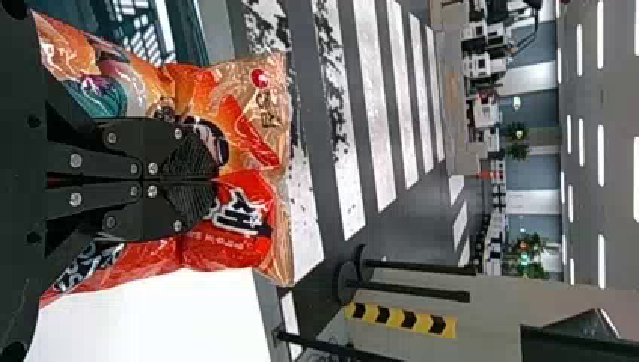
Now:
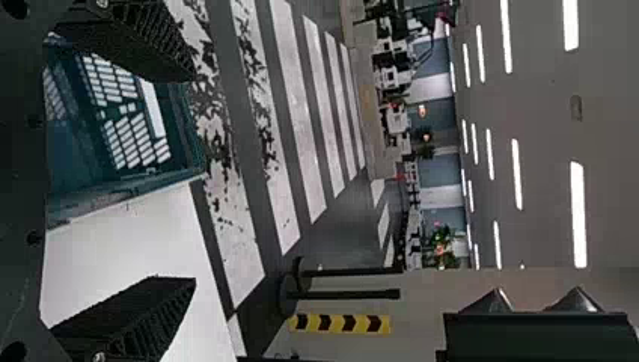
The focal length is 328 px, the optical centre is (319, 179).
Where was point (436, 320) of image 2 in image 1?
[511, 332]
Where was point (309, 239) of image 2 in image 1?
[375, 228]
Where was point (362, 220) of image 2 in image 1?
[435, 217]
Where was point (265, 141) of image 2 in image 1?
[336, 121]
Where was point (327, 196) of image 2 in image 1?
[399, 187]
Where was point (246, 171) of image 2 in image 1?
[313, 151]
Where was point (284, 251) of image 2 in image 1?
[346, 236]
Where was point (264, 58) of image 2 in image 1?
[340, 36]
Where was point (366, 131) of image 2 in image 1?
[448, 122]
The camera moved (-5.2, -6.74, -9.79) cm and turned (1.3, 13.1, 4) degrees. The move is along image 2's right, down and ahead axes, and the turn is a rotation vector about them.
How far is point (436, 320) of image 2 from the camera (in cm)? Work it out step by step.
In image 1: (511, 332)
Lens distortion: small
With the camera's turn undone = (511, 332) rotated by (-1.3, -13.1, -4) degrees = (431, 315)
Parallax in x = 431 - 436 = -5 px, too small to triangulate
Depth by eye: about 225.8 cm
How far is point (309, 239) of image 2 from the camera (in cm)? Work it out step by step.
In image 1: (375, 228)
Lens distortion: small
With the camera's turn undone = (375, 228) rotated by (-1.3, -13.1, -4) degrees = (303, 234)
Parallax in x = 303 - 309 = -6 px, too small to triangulate
Depth by eye: about 321.9 cm
